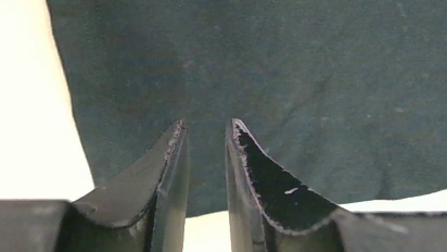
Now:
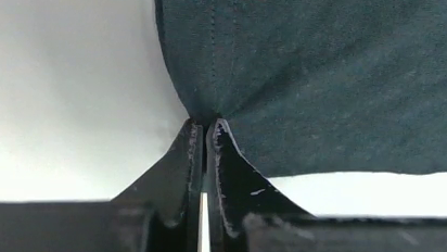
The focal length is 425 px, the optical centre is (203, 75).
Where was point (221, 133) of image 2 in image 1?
on the gripper
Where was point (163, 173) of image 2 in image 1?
on the gripper
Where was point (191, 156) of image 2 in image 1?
on the gripper
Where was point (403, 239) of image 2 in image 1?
on the gripper
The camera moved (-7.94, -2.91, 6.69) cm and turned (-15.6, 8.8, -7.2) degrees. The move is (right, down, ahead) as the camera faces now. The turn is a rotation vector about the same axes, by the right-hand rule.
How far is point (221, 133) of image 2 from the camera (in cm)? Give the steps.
Same point in image 1: it moves with the camera, so can't triangulate
Estimated depth ≈ 12.8 cm
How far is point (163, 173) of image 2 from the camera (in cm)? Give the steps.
Same point in image 1: it moves with the camera, so can't triangulate
Estimated depth ≈ 9.6 cm
